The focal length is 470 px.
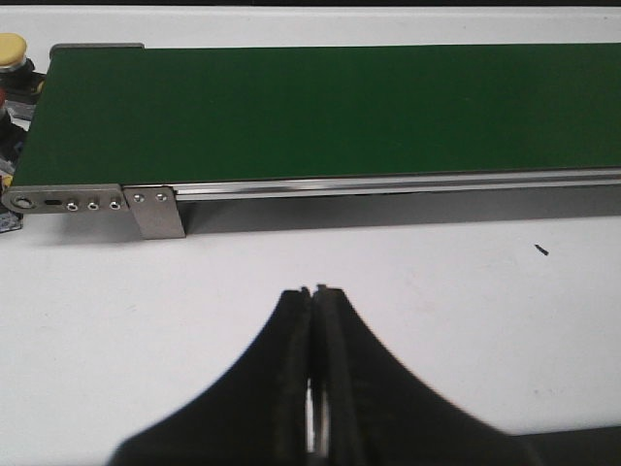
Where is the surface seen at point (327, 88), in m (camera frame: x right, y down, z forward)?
(0.014, -0.104, 0.405)

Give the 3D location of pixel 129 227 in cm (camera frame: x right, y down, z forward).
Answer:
(-15.1, 1.4, 39.6)

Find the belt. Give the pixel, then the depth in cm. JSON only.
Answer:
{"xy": [330, 111], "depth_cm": 39.0}

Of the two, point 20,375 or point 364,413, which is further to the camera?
point 20,375

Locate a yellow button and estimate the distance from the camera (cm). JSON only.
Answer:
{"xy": [15, 50], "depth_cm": 40.0}

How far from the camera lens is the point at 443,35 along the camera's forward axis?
0.570 meters

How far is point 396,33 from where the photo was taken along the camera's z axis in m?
0.567

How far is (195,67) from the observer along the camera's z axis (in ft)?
1.346

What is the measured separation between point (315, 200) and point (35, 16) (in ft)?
1.310

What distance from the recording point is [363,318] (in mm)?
368

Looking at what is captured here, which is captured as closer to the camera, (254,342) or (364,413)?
(364,413)

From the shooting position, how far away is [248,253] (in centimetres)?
38.9

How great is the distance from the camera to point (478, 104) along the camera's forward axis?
40.3 centimetres

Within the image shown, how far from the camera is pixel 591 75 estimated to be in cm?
43.2

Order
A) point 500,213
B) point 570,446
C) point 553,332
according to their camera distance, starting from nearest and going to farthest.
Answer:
point 570,446 < point 553,332 < point 500,213

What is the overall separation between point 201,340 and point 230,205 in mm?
120

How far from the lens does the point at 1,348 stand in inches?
13.22

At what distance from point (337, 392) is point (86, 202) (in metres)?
0.309
